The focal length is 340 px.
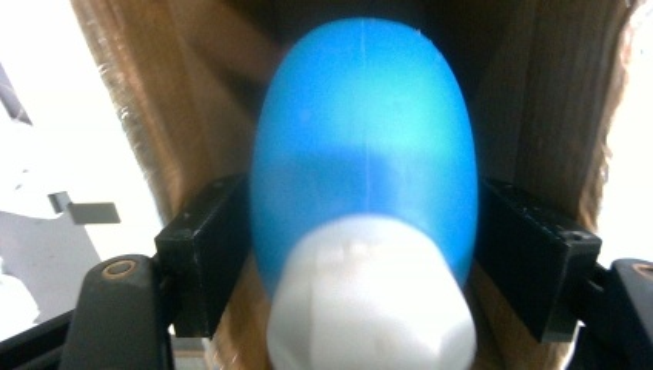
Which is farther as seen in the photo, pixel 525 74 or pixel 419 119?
pixel 525 74

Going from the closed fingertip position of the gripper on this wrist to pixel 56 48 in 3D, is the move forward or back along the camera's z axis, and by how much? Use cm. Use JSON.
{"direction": "forward", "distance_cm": 12.2}

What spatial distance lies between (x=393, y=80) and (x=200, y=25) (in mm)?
67

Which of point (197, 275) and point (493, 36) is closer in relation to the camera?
point (197, 275)

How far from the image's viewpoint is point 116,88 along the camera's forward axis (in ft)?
0.220

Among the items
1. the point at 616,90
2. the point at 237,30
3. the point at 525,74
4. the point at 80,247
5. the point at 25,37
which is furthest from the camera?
the point at 80,247

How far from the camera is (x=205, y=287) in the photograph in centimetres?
6.8

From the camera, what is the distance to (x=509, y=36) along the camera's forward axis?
97 millimetres

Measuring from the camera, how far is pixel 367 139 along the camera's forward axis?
63mm

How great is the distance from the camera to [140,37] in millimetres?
72

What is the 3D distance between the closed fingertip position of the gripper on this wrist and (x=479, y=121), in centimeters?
5.3

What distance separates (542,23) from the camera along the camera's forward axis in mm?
80

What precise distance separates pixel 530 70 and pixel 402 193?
5.4 cm

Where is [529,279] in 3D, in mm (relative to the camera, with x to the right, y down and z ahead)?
(44, 21, 72)

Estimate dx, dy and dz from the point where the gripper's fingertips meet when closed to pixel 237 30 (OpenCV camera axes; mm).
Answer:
(-44, -68, 17)

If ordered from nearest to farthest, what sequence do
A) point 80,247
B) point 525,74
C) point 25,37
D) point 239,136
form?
point 525,74 → point 239,136 → point 25,37 → point 80,247

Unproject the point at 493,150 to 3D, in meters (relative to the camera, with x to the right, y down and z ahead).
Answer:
(0.048, -0.010, 0.095)

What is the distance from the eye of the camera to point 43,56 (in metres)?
0.238

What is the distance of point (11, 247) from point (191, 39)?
1.492m

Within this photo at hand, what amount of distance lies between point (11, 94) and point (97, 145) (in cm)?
7.4

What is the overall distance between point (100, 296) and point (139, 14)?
58 millimetres

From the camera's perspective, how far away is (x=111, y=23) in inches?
2.54

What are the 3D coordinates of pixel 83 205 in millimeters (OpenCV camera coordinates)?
(-215, 18, 293)

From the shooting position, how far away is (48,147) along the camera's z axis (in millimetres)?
271

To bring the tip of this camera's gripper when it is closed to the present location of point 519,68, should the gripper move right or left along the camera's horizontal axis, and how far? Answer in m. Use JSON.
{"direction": "right", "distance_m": 0.044}

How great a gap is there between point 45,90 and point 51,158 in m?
0.057

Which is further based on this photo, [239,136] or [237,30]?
[237,30]
